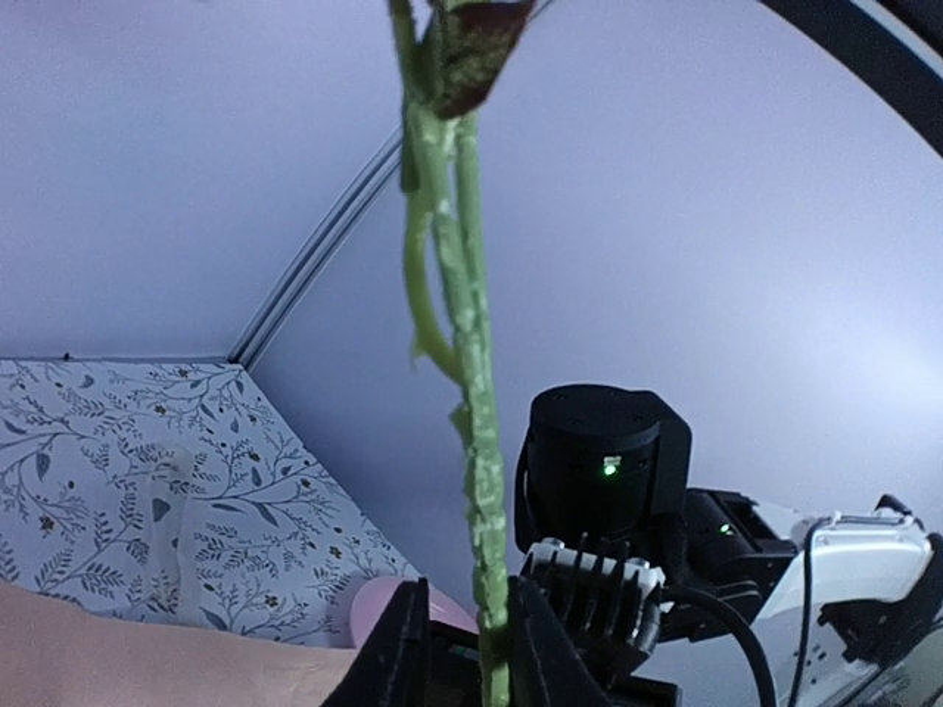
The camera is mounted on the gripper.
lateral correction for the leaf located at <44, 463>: left
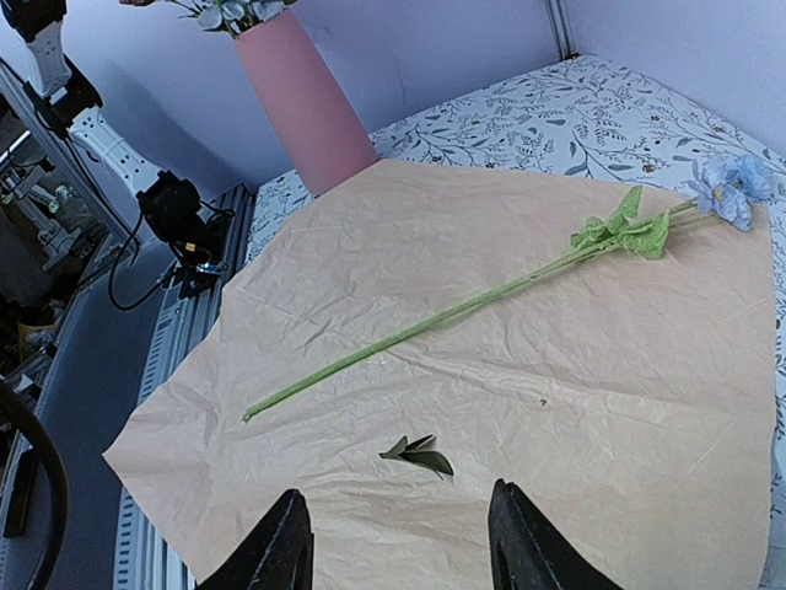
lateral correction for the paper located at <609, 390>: right
